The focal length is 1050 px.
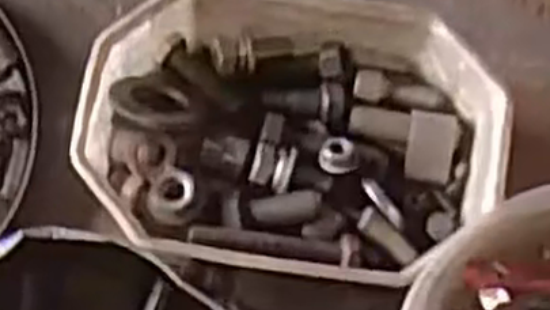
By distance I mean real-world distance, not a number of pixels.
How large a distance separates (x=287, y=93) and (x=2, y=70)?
0.447ft

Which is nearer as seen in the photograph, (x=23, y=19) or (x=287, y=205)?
(x=287, y=205)

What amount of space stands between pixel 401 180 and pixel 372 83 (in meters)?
0.046

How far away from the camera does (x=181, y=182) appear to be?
0.458 metres

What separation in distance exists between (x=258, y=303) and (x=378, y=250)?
0.066 m

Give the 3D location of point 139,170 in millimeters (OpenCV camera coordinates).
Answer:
(-61, 7, 468)

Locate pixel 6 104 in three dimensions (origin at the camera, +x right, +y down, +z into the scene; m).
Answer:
(-0.127, -0.024, 0.489)

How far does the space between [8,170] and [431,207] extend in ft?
0.645

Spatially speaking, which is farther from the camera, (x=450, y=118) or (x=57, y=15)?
(x=57, y=15)

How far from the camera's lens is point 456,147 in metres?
0.489

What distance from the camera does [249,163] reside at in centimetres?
46.9

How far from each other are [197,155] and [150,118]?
0.089 feet

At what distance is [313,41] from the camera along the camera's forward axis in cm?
49.7

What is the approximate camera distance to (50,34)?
531 millimetres

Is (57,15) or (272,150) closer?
(272,150)

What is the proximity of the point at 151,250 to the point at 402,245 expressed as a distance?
11.1cm

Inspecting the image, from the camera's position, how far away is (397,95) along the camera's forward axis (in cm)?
49.1

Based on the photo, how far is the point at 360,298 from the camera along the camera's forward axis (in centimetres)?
49.5

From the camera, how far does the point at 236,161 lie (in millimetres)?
469

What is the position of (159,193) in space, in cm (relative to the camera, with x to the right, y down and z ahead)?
(-5.0, 1.7, 45.7)
